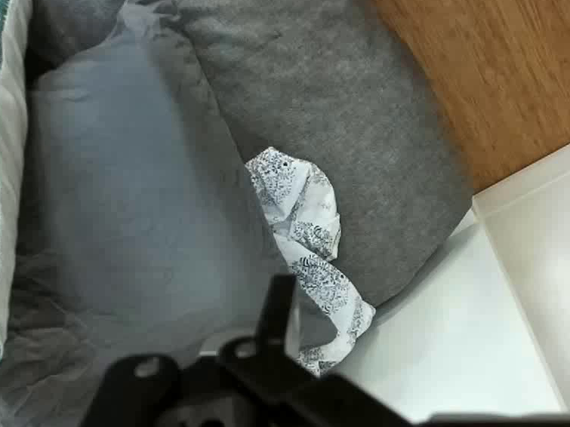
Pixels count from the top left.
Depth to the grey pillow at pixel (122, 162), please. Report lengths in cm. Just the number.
57
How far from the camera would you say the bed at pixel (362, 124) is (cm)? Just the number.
68
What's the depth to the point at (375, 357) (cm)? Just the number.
76
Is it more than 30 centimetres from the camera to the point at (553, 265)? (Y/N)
Y
